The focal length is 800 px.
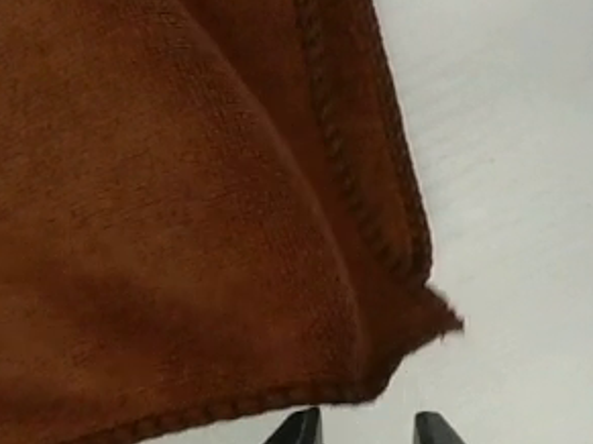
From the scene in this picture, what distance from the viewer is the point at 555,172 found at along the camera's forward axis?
0.23 metres

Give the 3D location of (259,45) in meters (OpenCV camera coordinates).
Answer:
(-0.008, -0.041, 0.199)

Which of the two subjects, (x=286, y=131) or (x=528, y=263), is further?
(x=528, y=263)

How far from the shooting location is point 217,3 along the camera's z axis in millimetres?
196

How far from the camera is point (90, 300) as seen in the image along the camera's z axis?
206mm

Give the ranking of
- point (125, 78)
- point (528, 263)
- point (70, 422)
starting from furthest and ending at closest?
point (528, 263), point (70, 422), point (125, 78)

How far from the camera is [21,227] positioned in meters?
0.20

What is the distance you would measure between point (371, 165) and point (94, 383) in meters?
0.09

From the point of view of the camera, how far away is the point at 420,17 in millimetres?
215

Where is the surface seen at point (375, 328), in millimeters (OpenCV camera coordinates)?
(22, 30, 221)

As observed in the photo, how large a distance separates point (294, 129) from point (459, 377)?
95 millimetres

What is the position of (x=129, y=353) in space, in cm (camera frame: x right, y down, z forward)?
(-4.3, 3.5, 21.2)

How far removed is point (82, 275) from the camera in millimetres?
204

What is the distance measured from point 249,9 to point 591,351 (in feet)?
0.49

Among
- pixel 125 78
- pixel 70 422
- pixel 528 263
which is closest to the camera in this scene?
pixel 125 78

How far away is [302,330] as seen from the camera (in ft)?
0.70

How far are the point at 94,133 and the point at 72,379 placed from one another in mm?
65

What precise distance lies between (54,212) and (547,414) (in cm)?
16.3

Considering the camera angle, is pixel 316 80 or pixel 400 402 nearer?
pixel 316 80

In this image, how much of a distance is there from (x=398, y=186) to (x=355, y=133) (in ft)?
0.06

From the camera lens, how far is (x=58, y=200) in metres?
0.20

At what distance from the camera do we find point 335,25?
0.20m
